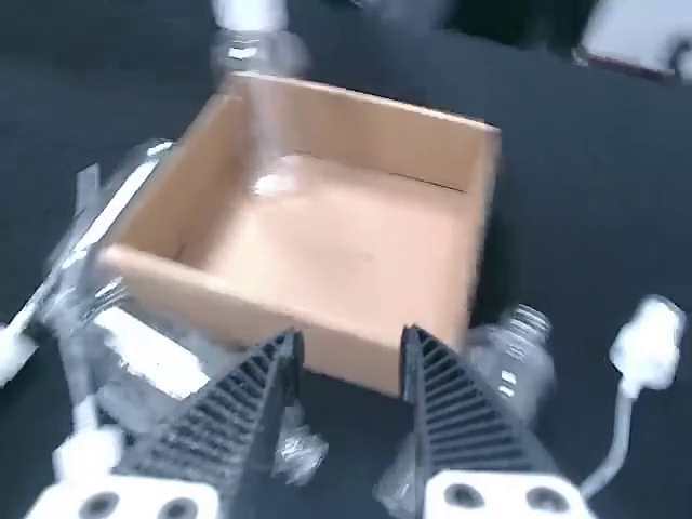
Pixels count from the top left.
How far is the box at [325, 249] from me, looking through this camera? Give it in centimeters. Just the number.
27.7
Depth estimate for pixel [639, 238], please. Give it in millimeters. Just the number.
296
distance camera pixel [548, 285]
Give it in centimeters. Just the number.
27.4
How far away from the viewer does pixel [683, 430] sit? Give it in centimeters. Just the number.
23.1
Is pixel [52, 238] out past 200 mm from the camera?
Yes.
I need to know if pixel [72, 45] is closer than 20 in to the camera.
Yes.
